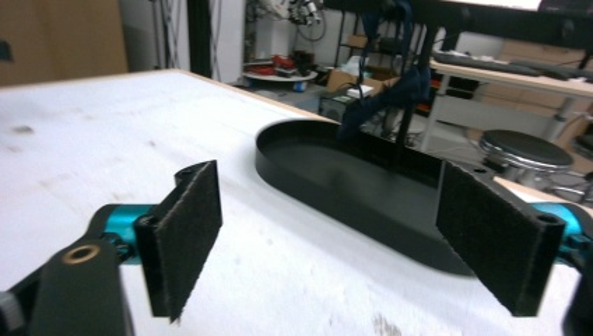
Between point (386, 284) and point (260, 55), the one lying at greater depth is point (260, 55).
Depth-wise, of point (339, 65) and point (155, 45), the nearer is point (155, 45).
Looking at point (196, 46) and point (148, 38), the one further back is point (148, 38).
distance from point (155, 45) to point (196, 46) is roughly 81 cm
